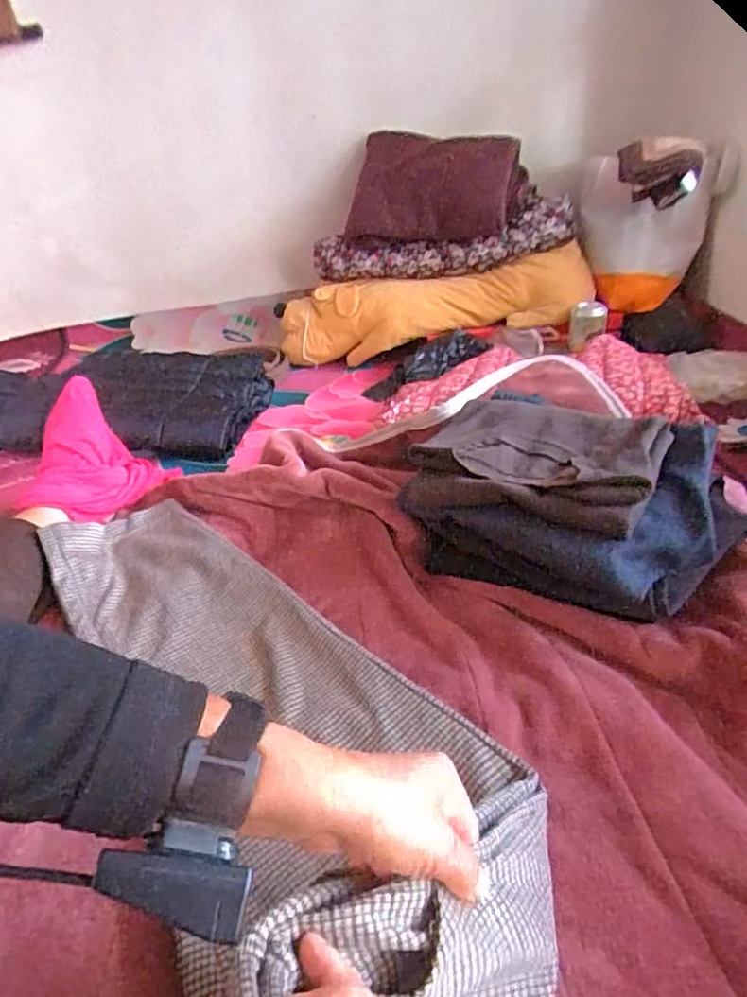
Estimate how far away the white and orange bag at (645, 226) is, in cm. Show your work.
Edge pixels: (645, 139), (645, 313)
True size ≈ 34.4 cm
Size in the image = 313 - 139 = 174 px
Focal length ≈ 610 px
Depth = focal length × true size / size in the image = 610 × 34.4 / 174 = 120.6 cm
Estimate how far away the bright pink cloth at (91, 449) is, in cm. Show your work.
Edge pixels: (70, 377), (172, 480)
True size ≈ 20.5 cm
Size in the image = √((172 - 70)² + (480 - 377)²) = 145 px
Depth = focal length × true size / size in the image = 610 × 20.5 / 145 = 86.2 cm
